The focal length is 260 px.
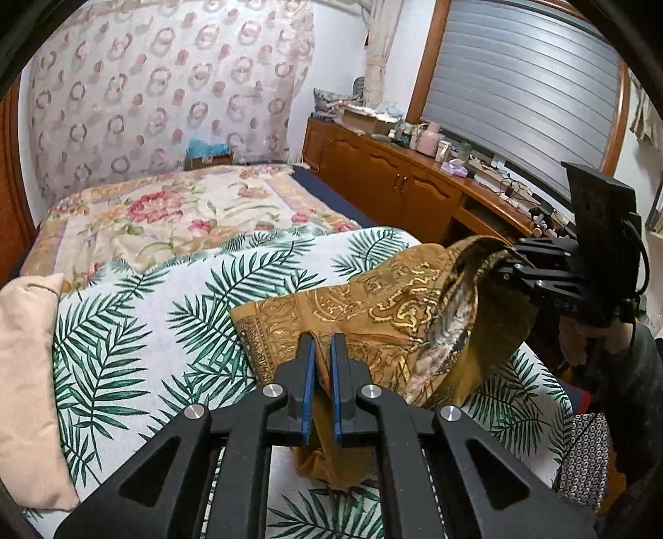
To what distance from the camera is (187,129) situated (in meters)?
1.375

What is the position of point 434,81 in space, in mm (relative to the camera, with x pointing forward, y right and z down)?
(1315, 791, -1432)

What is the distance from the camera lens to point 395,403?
7.0cm

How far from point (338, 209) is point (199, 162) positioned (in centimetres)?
106.4

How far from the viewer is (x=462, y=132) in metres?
1.344

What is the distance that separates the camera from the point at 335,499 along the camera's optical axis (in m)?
0.129

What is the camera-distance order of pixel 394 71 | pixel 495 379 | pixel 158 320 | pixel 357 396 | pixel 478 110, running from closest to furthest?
1. pixel 357 396
2. pixel 158 320
3. pixel 495 379
4. pixel 478 110
5. pixel 394 71

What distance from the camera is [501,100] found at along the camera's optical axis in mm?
1013

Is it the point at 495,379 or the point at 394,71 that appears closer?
the point at 495,379

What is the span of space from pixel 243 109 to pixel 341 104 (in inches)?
28.32

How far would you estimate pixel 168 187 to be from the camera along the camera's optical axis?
905mm

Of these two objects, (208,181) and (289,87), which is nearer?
(208,181)

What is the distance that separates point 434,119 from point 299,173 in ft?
3.614

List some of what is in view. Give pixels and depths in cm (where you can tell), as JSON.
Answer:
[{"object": "gold-patterned mustard-brown cloth garment", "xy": [373, 307]}, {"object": "beige pillow", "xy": [25, 373]}, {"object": "palm-leaf print cover", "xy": [137, 332], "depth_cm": 18.5}]

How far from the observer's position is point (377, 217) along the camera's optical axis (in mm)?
1597

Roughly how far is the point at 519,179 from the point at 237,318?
171.9cm

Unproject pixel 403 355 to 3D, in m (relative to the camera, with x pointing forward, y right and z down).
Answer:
(0.114, 0.037, 0.036)

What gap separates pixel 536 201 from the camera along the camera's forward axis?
1.018 metres
